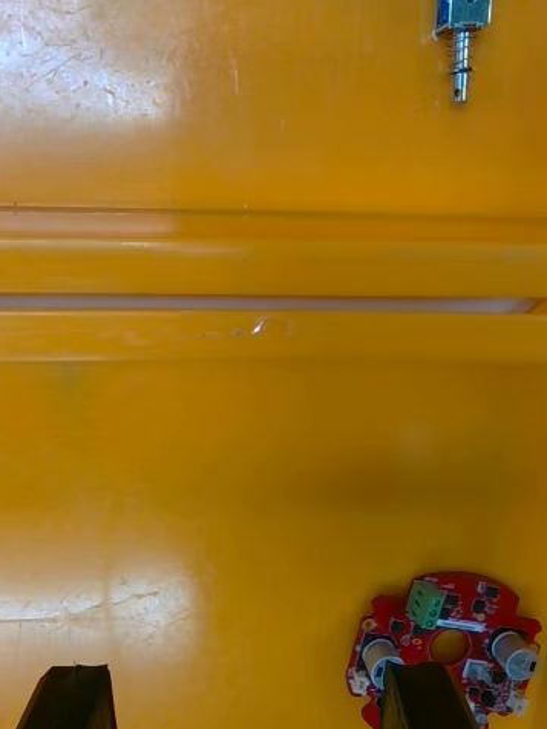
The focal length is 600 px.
[request] Find the real distance, not the image one, between the surface at <261, 29> and the surface at <141, 714>. In mm, please.
[reply] 298 mm.
[request] Estimate the camera's range to the surface at <48, 437>. In mm, please.
[reply] 237 mm.
[request] What is the distance between the camera and the surface at <371, 590>, in mm?
[reply] 272 mm.
[request] Which object lies further away from the lens, the surface at <134, 458> or the surface at <313, 311>?
[reply] The surface at <134, 458>.
[request] What distance separates the surface at <261, 29> from the camera, in mm?
[reply] 207 mm.
[request] Range to the surface at <399, 408>, in mm?
[reply] 249 mm.
[request] For this image, determine the depth of the surface at <141, 714>. In mm, please.
[reply] 280 mm.
